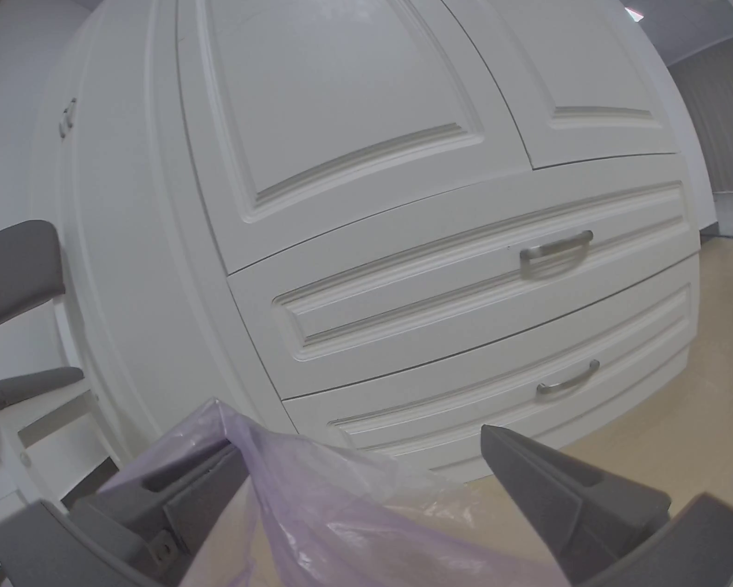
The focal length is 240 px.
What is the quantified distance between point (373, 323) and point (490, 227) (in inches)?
6.81

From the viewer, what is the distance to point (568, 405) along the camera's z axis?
0.28 meters

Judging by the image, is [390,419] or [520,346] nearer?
[520,346]

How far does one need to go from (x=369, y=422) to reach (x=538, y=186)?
0.37m

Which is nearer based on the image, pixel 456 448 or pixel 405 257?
pixel 405 257

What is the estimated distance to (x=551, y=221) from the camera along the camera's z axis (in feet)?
0.79

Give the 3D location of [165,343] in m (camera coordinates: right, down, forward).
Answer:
(-0.324, 0.074, 0.311)

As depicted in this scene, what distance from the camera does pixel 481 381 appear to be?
28.0cm

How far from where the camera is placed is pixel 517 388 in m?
0.28

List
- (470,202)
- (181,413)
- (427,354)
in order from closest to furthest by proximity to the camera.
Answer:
(470,202)
(427,354)
(181,413)

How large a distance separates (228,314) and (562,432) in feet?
1.80

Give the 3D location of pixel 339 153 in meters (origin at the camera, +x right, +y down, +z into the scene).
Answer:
(-0.030, -0.158, 0.251)

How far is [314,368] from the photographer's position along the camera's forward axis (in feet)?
0.96

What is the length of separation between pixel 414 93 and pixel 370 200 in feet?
0.47

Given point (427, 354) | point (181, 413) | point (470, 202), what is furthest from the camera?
point (181, 413)

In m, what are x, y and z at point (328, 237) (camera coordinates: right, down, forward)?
(-0.042, -0.063, 0.263)

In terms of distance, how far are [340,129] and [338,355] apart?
0.27 meters

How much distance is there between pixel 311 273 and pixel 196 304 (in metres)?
0.18

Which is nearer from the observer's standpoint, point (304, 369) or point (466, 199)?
point (466, 199)

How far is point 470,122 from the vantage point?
0.23m

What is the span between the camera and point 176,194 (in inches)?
10.62

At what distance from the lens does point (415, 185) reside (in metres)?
0.25

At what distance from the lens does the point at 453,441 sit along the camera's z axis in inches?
11.74
